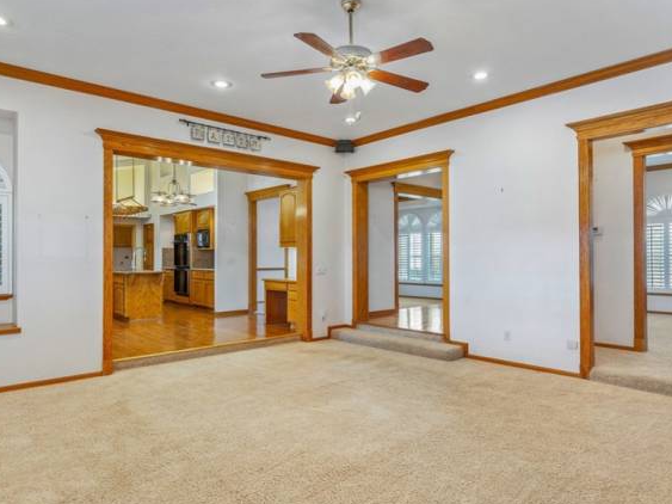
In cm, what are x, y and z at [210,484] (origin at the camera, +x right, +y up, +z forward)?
(-70, -130, 245)

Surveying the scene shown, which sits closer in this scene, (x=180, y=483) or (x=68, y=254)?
(x=180, y=483)

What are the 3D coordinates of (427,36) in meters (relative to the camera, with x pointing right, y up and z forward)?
(0.77, 1.81, 3.72)

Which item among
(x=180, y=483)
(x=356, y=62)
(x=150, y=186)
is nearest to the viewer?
(x=180, y=483)

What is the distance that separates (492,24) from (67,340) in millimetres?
4933

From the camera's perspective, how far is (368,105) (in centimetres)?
538

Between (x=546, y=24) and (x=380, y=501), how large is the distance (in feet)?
12.0

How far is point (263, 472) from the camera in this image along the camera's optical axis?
2590 millimetres

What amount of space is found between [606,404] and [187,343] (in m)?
4.90

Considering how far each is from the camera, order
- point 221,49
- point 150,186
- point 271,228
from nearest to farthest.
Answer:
point 221,49 → point 271,228 → point 150,186

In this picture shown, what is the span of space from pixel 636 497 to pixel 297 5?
3727 mm

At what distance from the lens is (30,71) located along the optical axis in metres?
4.27

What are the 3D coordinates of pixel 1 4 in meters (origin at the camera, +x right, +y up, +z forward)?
(-2.44, 1.81, 3.21)

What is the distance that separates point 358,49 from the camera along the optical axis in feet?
10.3

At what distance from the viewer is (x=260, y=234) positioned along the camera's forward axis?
9549mm

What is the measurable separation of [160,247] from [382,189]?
6565mm

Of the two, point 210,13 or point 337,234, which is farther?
point 337,234

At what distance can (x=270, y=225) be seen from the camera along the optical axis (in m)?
9.58

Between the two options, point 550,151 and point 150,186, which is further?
point 150,186

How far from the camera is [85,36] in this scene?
12.0 feet

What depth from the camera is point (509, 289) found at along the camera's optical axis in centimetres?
518

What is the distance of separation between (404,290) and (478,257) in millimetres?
7526

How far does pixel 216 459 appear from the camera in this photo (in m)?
2.76
